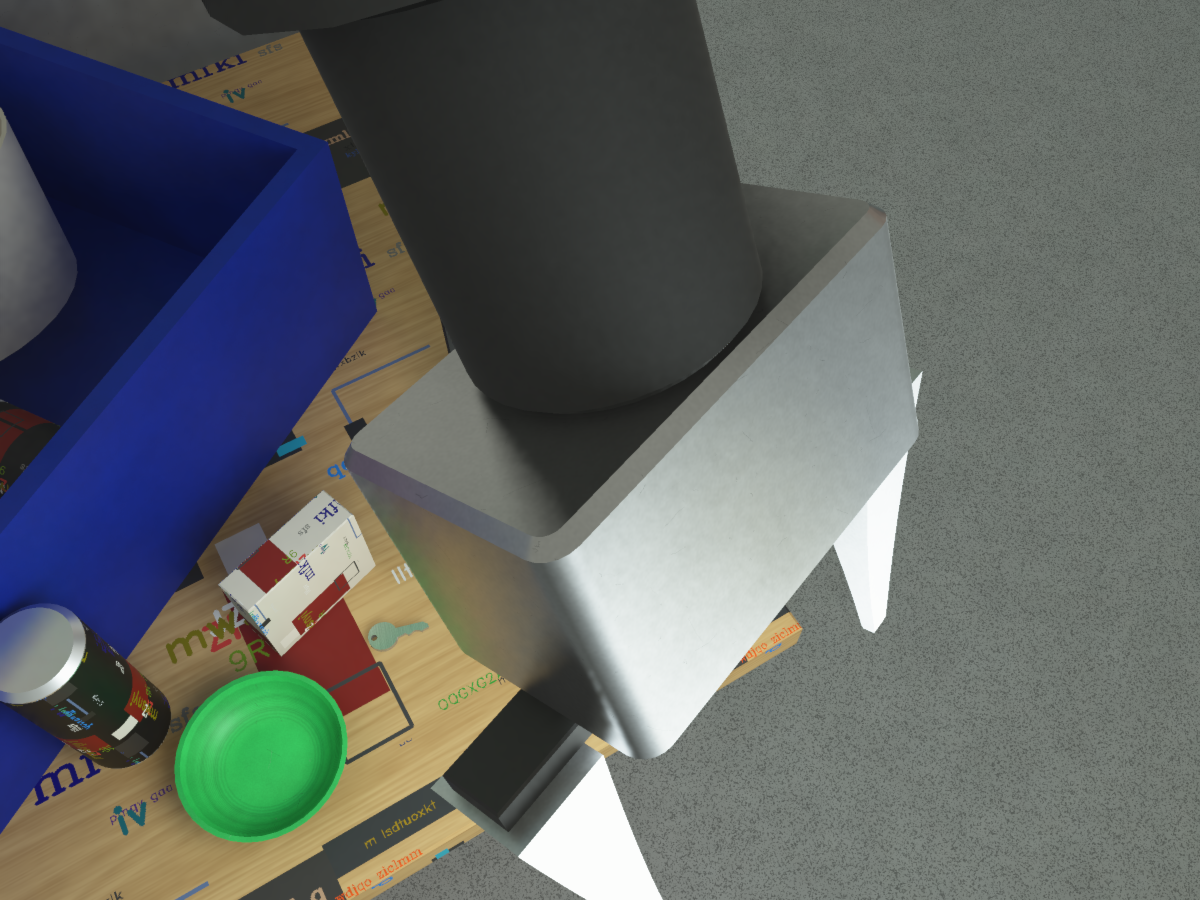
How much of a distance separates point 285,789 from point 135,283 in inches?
16.51

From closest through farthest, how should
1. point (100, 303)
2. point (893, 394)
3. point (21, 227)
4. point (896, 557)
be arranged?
1. point (893, 394)
2. point (21, 227)
3. point (100, 303)
4. point (896, 557)

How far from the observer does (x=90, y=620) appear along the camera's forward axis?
0.626 meters

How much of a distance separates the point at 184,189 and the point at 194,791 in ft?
1.364

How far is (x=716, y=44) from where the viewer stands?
1918 mm

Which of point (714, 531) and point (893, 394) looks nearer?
point (714, 531)

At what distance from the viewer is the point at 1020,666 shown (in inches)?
52.27

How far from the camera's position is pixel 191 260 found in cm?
83.9

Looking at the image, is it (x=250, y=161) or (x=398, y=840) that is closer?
(x=398, y=840)

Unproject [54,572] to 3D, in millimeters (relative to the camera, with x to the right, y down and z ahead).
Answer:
(-295, 66, 581)

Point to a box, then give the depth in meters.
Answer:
(299, 572), 0.633 meters

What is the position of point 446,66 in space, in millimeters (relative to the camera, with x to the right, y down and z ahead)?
(-18, -46, 129)

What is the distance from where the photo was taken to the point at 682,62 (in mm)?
142

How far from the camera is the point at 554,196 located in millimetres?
141

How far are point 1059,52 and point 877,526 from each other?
6.361 feet

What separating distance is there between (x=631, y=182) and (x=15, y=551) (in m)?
0.511

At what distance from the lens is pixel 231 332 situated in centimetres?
65.0

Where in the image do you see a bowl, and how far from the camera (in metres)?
(261, 756), 0.640 metres

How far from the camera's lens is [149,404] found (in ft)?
1.978
